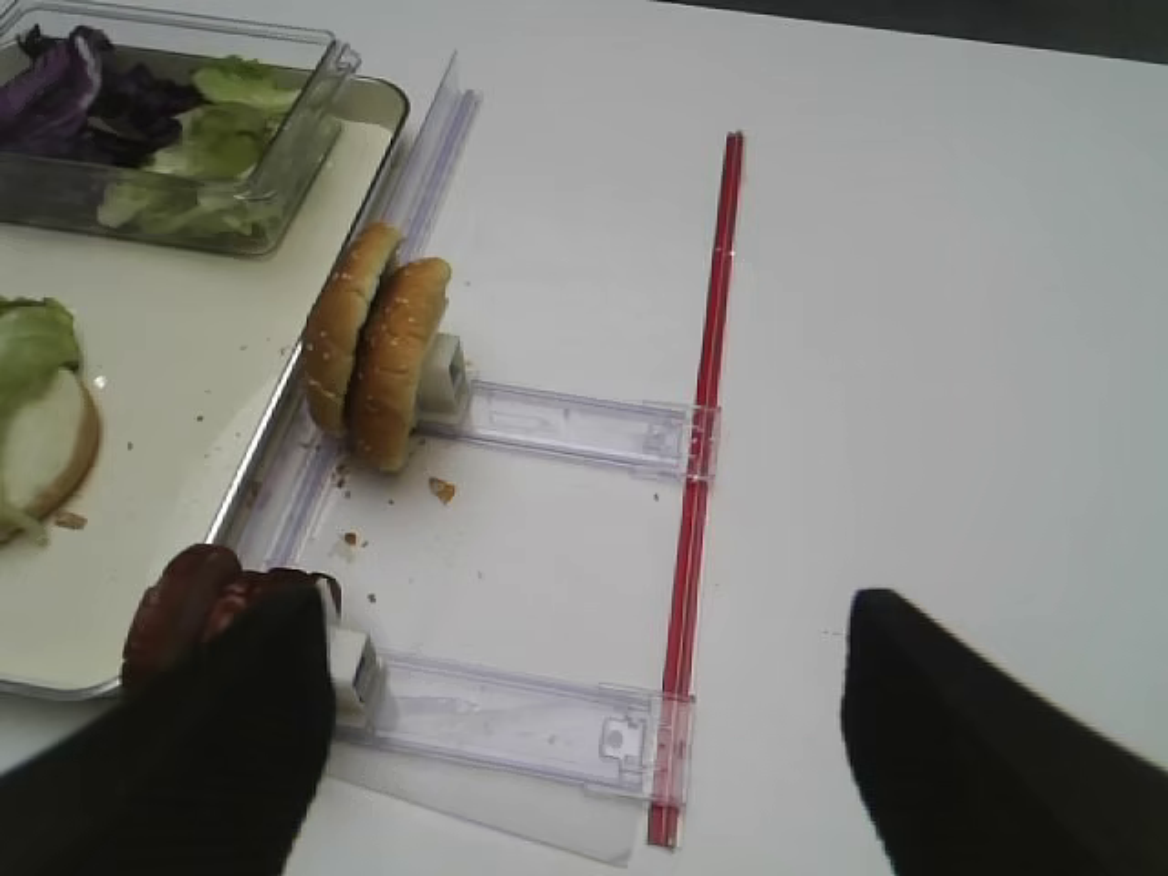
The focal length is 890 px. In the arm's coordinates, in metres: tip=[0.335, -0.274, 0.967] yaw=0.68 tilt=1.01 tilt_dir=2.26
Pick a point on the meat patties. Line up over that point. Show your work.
Meat patties: pixel (185, 612)
Spot straight below the gripper: below the image
Gap right in the image ~ -0.124 m
Gap up in the image ~ 0.068 m
Image right, in the arm's axes = (cos(yaw), sin(yaw)) = (cos(0.68), sin(0.68)) = (0.778, 0.629)
Image up, in the arm's axes = (-sin(yaw), cos(yaw)) = (-0.629, 0.778)
Move = gap right * image right + gap up * image up = -0.124 * (0.778, 0.629) + 0.068 * (-0.629, 0.778) = (-0.139, -0.025) m
Target = tip + move = (0.335, -0.274) + (-0.139, -0.025) = (0.196, -0.299) m
Length of the move = sqrt((-0.139)**2 + (-0.025)**2) = 0.141 m
Lined up before the move (within 0.02 m)? 0.141 >= 0.02, so no
